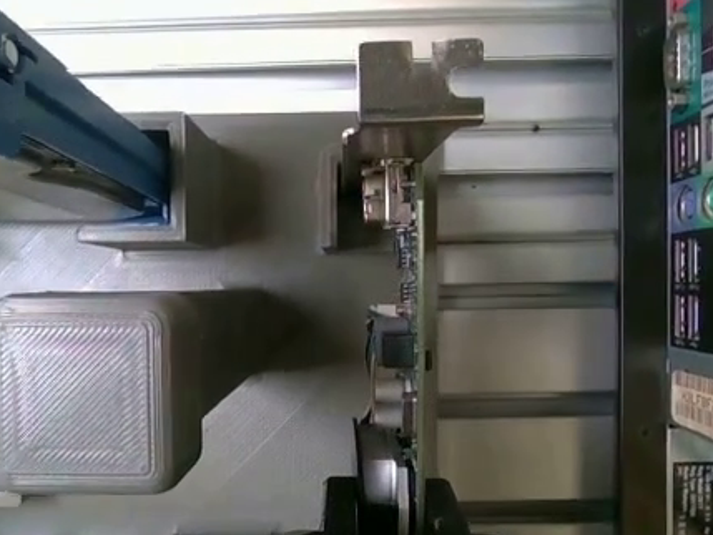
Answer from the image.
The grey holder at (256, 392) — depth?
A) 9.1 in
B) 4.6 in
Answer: A)
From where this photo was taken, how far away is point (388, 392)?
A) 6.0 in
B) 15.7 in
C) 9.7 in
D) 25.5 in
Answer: A)
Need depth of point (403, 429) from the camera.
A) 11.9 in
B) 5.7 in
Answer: B)
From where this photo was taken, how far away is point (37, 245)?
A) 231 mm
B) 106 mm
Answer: A)
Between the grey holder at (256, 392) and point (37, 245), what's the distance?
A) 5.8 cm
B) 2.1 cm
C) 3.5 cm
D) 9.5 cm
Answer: D)
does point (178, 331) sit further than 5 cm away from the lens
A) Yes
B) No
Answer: A)
